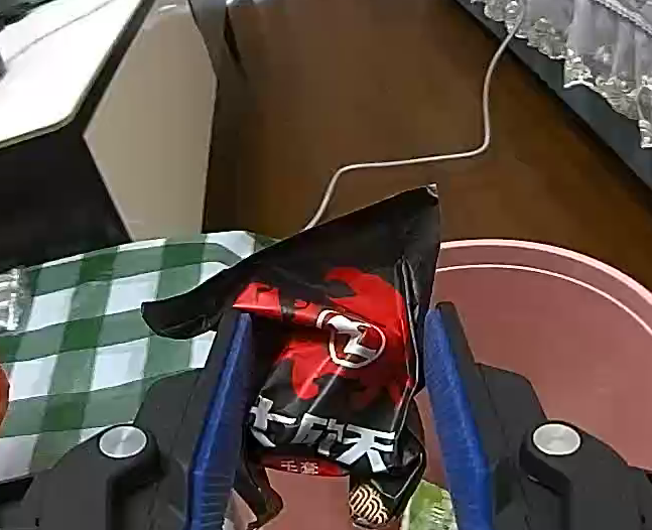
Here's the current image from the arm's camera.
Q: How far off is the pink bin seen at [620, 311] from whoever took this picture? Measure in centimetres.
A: The depth is 33.3 centimetres.
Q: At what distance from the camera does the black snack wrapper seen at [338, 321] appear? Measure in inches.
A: Its depth is about 4.7 inches.
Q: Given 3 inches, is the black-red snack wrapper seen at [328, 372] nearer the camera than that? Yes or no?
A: no
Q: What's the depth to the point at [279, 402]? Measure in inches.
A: Around 4.4 inches.
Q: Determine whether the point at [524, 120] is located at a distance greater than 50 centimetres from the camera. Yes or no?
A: yes
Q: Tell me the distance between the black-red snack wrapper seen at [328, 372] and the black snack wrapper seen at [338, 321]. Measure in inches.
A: Around 0.4 inches.
